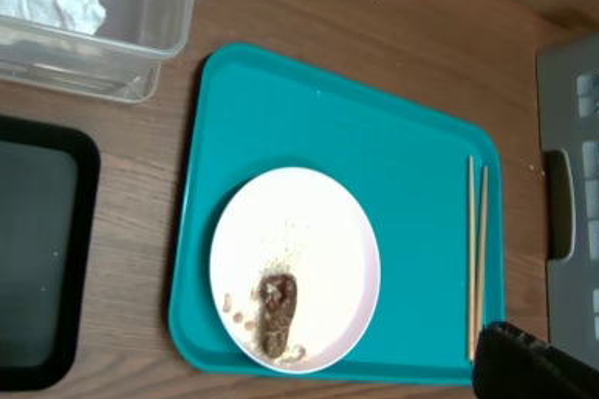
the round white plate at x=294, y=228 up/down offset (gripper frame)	down 20 centimetres
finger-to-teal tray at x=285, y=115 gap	43 centimetres
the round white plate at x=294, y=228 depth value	48 centimetres
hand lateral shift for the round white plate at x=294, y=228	right 5 centimetres
